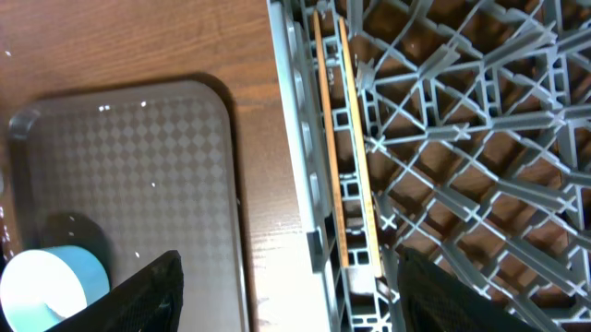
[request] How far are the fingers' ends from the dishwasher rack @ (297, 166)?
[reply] About 0.116 meters
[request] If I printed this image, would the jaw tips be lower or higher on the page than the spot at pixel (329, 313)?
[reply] Higher
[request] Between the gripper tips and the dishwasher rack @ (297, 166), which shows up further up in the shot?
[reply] The dishwasher rack @ (297, 166)
